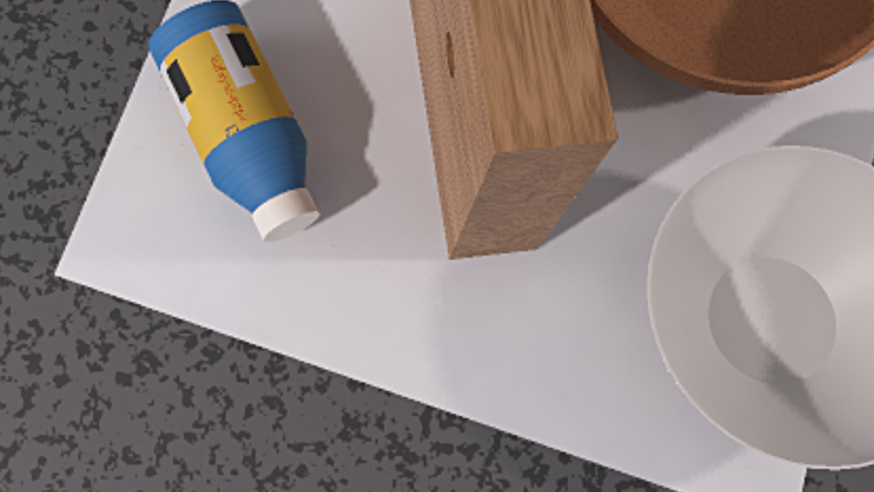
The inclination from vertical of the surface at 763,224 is 49 degrees.
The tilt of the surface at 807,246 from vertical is 51 degrees.
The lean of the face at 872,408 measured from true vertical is 44 degrees.
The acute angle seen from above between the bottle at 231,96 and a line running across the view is 63 degrees.
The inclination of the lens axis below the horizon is 75 degrees.
